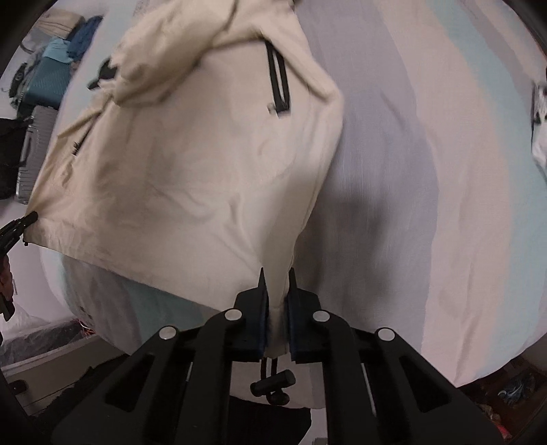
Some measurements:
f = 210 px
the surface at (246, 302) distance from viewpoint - 0.087 meters
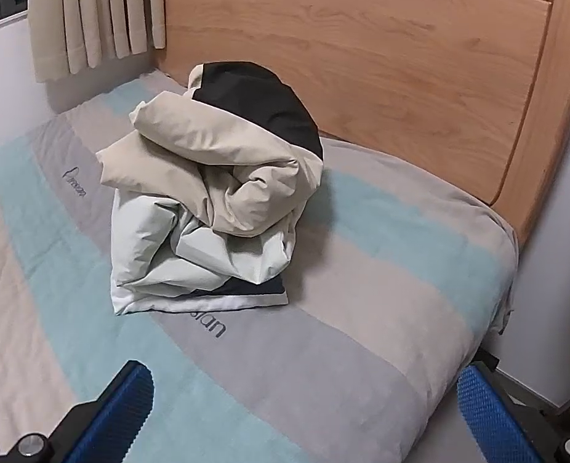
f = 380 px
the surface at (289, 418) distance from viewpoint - 0.365 meters
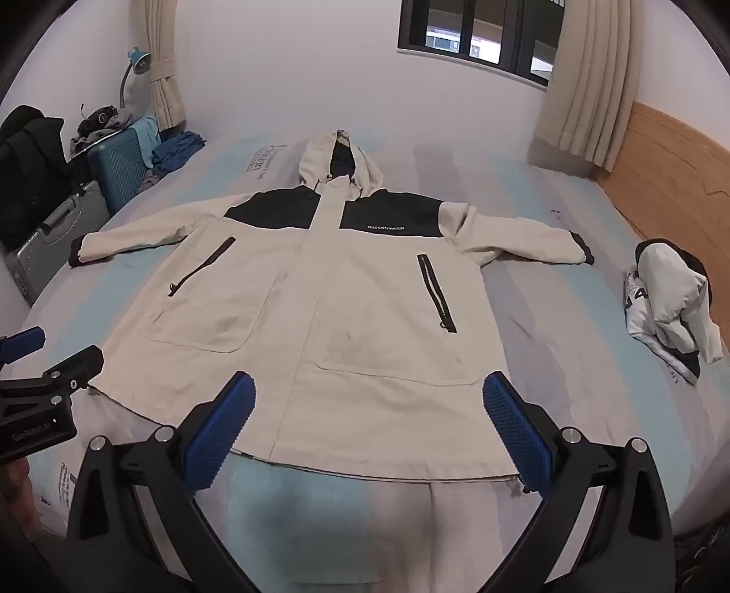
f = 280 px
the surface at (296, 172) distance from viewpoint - 0.783 meters
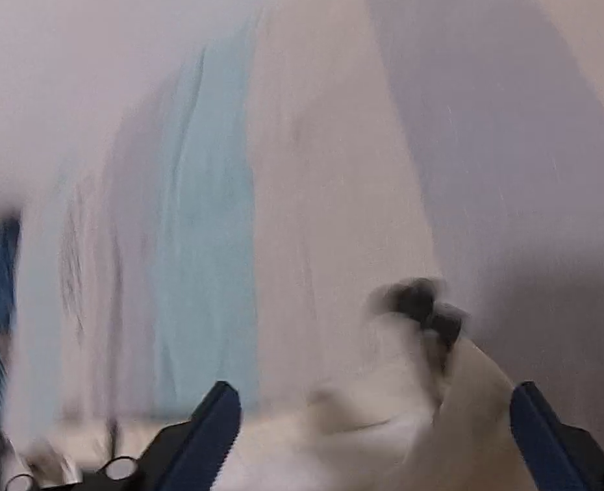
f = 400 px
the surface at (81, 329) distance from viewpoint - 0.485 meters
